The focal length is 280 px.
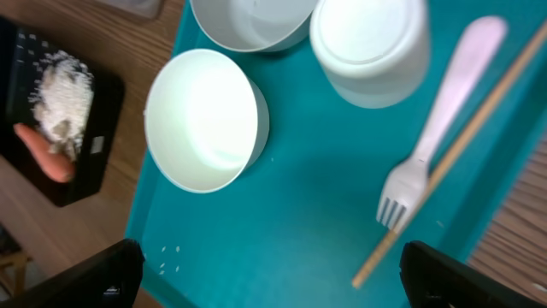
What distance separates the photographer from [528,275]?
18.7 cm

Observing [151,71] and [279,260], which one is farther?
[151,71]

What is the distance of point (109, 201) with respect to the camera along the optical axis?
1.200 ft

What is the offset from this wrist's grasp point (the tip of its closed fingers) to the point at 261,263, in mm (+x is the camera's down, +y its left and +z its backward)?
(73, 10, -176)

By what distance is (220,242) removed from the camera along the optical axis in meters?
0.290

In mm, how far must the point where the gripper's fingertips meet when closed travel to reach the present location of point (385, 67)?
106

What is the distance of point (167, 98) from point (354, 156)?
0.579 ft

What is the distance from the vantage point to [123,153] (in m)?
0.348

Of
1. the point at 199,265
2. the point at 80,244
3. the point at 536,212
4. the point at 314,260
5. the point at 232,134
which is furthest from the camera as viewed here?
the point at 80,244

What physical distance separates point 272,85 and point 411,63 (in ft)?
0.422

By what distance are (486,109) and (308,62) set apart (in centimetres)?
13.4

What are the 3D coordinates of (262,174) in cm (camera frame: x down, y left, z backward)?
(2.0, 0.8, -26.4)

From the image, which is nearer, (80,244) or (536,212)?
(536,212)

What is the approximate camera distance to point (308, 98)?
23.9 cm

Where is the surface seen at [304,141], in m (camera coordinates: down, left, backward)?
(-0.010, -0.030, -0.244)

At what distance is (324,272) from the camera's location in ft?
0.802

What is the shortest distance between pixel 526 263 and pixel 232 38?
0.275 meters

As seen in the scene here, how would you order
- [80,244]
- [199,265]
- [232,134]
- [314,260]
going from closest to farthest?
[314,260] < [232,134] < [199,265] < [80,244]

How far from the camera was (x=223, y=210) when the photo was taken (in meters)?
0.286

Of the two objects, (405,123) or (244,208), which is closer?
(405,123)

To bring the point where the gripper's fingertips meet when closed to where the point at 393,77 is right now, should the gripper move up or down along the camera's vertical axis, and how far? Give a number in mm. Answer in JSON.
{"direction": "up", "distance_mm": 76}

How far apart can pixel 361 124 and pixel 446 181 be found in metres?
0.074

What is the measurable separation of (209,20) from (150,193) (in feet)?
0.671

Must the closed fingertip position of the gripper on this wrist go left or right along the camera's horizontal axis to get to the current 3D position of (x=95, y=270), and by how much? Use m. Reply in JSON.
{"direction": "left", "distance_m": 0.045}

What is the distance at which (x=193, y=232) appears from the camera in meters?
0.305

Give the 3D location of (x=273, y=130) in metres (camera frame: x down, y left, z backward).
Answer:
(-0.020, -0.003, -0.256)

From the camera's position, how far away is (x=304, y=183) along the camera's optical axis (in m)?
0.247
